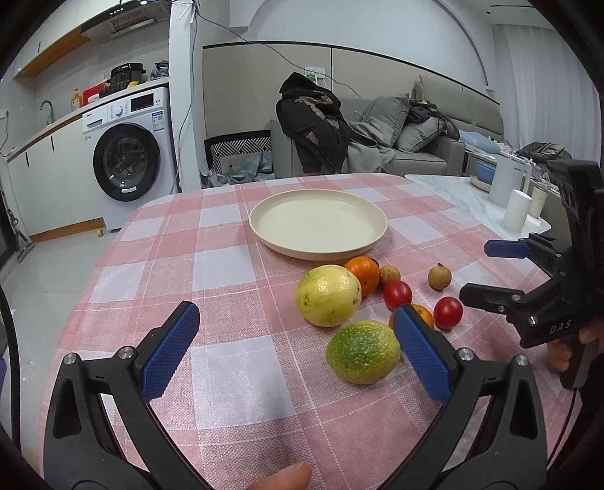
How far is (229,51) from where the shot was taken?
66.06 inches

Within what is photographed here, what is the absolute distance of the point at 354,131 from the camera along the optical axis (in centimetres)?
146.9

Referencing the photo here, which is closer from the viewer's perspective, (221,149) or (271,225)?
(271,225)

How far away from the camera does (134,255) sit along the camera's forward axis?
0.318 metres

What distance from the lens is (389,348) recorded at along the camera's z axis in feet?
0.470

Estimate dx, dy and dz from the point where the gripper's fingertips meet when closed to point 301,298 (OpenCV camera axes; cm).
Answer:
(0.5, 2.1, 7.6)

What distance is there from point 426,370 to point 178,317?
106 mm

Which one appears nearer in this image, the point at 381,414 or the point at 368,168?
the point at 381,414

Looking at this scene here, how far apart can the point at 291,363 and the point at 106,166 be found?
5.069 feet

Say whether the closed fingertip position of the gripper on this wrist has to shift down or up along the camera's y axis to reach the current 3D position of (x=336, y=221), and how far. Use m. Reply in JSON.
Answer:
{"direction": "up", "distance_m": 0.063}

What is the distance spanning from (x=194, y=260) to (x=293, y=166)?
120.2 centimetres

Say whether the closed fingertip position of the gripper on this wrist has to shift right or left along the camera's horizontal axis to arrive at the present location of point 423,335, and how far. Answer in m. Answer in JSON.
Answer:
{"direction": "right", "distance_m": 0.052}

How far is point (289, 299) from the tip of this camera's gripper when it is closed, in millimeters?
131

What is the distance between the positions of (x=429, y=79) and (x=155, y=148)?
9.455 ft

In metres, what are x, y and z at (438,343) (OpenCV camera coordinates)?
(0.055, 0.041, 0.071)

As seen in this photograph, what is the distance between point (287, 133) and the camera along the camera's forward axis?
1311 mm

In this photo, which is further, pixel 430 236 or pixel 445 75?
pixel 445 75

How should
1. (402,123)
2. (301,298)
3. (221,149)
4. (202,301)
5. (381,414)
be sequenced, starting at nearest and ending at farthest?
1. (381,414)
2. (301,298)
3. (202,301)
4. (402,123)
5. (221,149)

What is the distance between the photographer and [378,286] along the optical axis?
264 mm

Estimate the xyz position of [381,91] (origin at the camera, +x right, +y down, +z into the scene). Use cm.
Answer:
(92.7, -158.6, 205.2)

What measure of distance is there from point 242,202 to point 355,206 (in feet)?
0.786

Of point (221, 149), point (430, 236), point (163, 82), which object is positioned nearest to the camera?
point (430, 236)

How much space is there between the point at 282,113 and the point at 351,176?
0.976 metres

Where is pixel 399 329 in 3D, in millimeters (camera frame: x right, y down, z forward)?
(52, 46, 101)

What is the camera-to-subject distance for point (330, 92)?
4.915 ft

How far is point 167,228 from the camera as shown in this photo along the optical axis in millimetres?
398

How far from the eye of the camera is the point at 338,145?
127.8 cm
